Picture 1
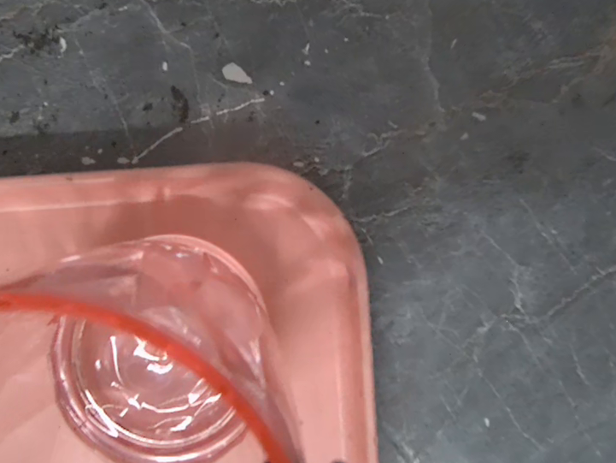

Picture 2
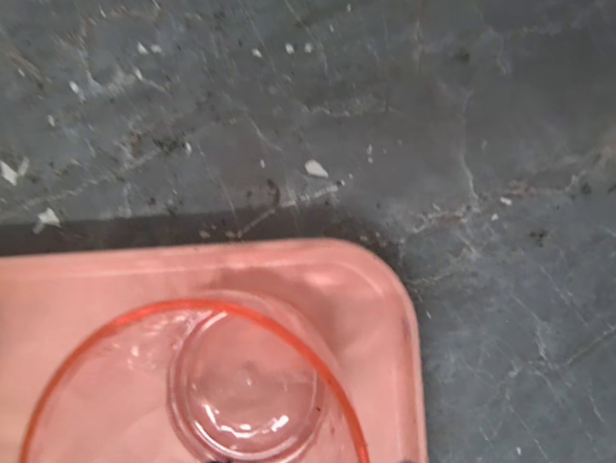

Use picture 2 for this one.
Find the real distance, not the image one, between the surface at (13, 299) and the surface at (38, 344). 2.0 cm
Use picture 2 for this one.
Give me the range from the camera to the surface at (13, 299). 23.5 cm
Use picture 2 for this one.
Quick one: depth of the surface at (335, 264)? 22.4 cm
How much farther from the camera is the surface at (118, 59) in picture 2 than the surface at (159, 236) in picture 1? 6.0 cm
